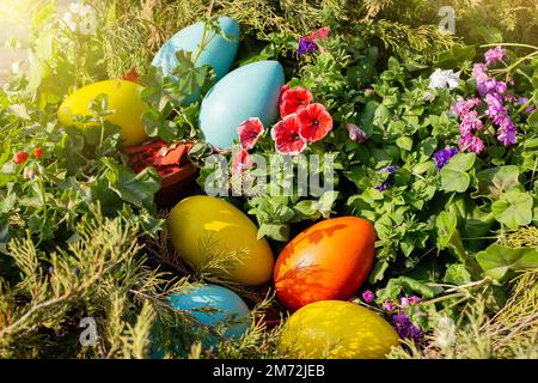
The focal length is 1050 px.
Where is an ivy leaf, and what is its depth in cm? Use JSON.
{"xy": [133, 183], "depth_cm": 142.6}
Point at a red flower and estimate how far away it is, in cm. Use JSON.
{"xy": [288, 137], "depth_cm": 147.3}
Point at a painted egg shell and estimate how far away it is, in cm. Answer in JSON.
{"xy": [336, 333], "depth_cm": 132.4}
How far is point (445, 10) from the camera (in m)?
1.650
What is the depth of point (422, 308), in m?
1.378
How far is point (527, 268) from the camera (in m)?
1.384
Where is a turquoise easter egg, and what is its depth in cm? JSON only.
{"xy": [209, 314], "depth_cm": 134.1}
